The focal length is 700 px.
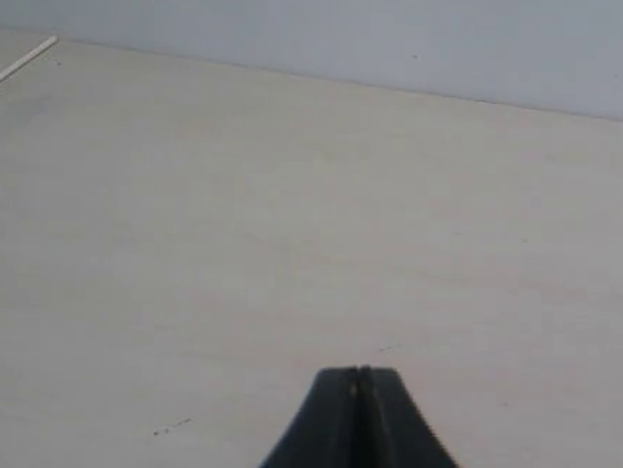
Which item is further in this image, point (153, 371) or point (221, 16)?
point (221, 16)

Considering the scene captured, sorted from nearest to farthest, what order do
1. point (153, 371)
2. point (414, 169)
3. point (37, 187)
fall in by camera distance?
point (153, 371), point (37, 187), point (414, 169)

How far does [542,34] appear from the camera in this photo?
0.622m

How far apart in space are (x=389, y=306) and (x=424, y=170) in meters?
0.171

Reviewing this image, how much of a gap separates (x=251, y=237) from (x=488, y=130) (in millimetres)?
266

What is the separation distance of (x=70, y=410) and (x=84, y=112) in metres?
0.323

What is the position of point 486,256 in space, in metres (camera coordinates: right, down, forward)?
(0.116, 0.015, 0.458)

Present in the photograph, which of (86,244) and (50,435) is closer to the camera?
(50,435)

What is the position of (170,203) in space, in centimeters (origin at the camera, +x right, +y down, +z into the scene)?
(-9.6, -2.1, 49.0)

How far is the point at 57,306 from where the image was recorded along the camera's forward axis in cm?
39.9

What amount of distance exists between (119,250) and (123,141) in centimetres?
14.4

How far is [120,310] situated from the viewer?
39.8 centimetres

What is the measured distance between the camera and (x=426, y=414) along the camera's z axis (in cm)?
34.6

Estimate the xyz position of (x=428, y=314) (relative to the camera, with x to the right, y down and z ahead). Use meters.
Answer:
(0.068, 0.047, 0.406)

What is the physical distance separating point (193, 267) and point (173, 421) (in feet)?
0.388

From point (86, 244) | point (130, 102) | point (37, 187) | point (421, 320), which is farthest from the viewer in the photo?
point (130, 102)

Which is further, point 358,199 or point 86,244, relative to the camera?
point 358,199

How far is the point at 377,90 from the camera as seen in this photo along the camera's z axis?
2.207 ft

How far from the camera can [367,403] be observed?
101mm

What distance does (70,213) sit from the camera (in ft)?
1.554

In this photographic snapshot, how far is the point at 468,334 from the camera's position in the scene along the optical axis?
1.293ft

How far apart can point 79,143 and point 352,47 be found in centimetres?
26.8

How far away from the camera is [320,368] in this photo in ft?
1.202
